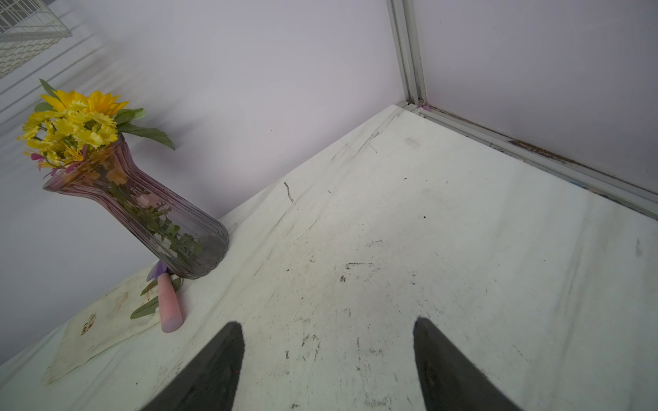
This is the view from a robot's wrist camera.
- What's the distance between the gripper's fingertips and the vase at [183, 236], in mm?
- 332 millimeters.
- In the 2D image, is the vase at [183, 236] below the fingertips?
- No.
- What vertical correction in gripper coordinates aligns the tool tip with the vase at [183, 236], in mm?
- 117 millimeters down.
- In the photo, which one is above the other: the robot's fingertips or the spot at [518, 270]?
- The spot at [518, 270].
